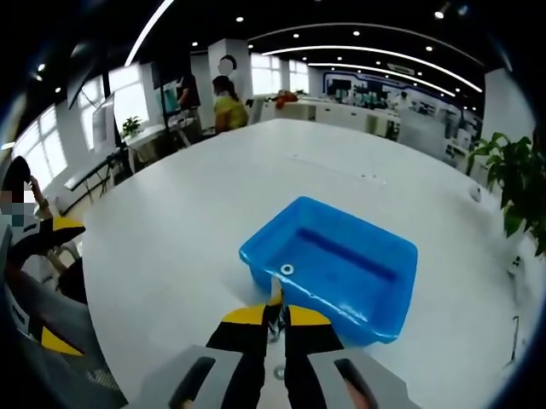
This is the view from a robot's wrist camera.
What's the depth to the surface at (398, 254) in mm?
177
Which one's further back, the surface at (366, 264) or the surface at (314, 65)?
surface at (314, 65)
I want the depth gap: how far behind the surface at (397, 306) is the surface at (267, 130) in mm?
649
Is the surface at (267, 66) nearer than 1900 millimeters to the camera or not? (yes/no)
No.
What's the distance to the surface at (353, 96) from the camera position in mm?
3969
